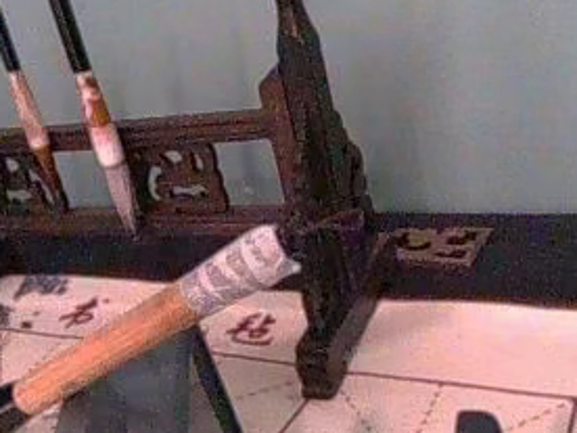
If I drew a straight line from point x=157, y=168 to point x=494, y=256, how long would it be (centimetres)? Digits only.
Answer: 16.8
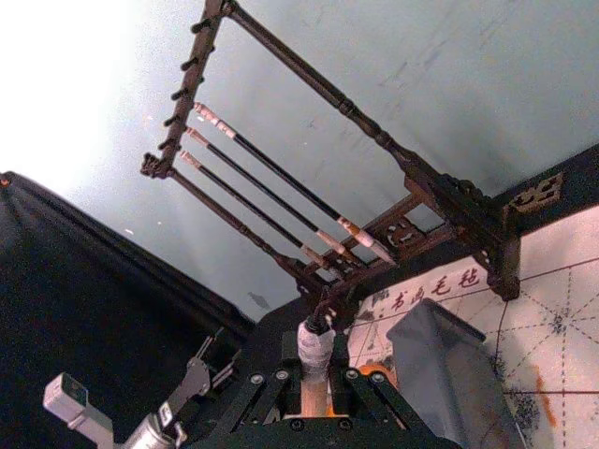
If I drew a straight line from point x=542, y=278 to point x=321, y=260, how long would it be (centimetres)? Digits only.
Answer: 23.2
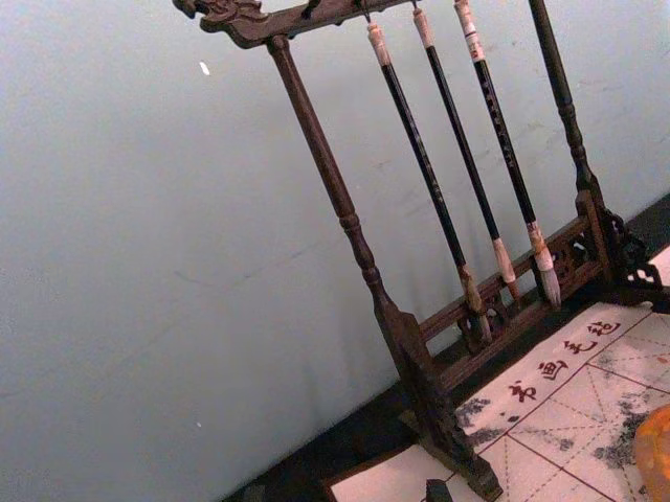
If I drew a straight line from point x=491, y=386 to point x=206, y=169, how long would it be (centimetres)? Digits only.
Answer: 27.2
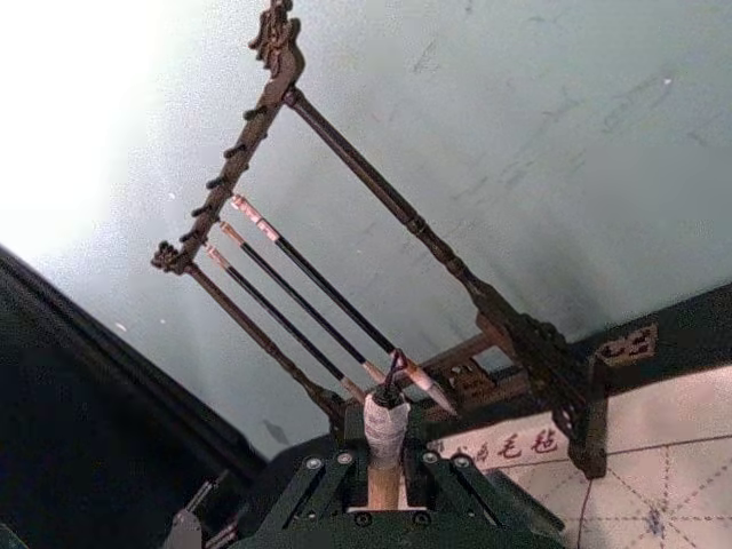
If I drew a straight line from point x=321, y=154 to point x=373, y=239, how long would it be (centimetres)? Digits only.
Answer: 10.6
